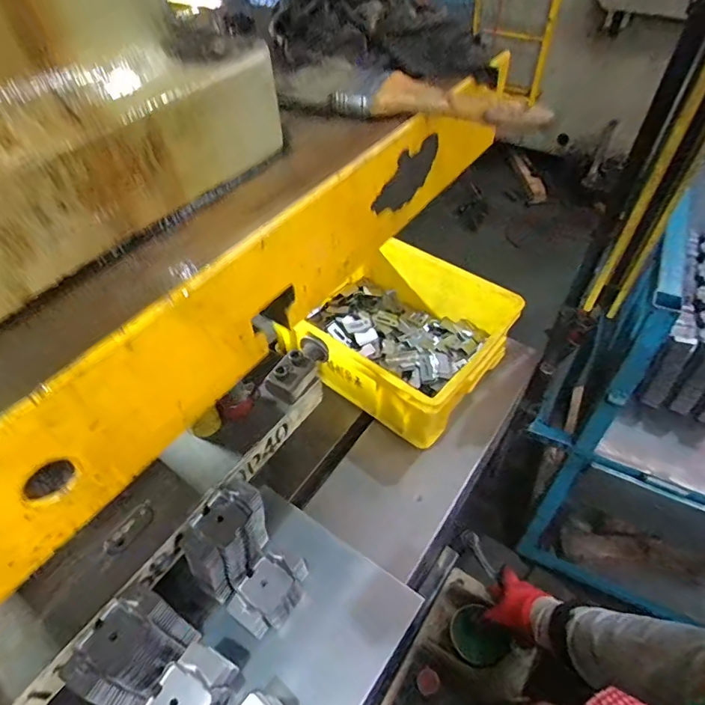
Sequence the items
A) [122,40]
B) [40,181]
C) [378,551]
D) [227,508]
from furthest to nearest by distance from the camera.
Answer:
[378,551] → [227,508] → [122,40] → [40,181]

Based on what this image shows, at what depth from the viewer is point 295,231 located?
28.9 cm

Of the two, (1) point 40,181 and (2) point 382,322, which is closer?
(1) point 40,181

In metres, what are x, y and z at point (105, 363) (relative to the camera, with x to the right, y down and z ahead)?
(-0.112, 0.005, 0.214)

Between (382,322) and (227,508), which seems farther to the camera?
(382,322)

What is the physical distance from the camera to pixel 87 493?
0.239 m

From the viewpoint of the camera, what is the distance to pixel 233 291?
26.6cm

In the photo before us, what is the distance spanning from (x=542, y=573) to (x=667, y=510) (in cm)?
56.4

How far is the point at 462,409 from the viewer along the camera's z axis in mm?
782

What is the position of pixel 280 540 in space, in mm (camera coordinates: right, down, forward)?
(-97, 254, 636)

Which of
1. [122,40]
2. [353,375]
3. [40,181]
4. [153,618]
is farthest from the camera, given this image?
[353,375]

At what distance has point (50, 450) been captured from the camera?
210 millimetres

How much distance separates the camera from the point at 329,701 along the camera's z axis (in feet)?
1.765

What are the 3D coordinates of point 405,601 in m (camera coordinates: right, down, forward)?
(0.065, 0.306, 0.580)

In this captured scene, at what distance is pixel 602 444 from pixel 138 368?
3.410 feet

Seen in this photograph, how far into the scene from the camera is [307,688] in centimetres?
54.7

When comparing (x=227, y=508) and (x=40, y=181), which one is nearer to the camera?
(x=40, y=181)

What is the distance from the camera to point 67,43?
21.4 centimetres

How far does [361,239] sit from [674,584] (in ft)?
5.080

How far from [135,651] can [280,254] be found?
1.330 ft

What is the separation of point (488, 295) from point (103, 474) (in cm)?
66.6

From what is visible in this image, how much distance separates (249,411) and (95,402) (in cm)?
39.2

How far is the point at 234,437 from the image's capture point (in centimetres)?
59.7
